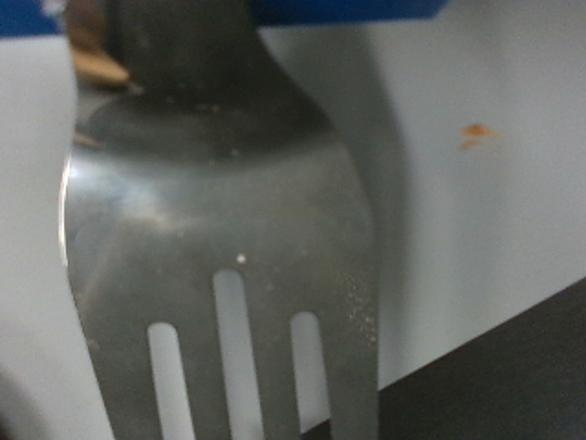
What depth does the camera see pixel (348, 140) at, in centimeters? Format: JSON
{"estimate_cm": 9.7}
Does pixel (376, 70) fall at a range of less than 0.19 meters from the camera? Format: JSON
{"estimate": true}
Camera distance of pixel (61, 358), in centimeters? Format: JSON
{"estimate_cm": 11.7}
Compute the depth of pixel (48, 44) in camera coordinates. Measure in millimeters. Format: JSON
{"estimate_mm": 88}
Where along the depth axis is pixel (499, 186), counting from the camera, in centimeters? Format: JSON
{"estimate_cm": 10.3}
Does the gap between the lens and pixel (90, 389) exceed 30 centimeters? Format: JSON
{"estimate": false}
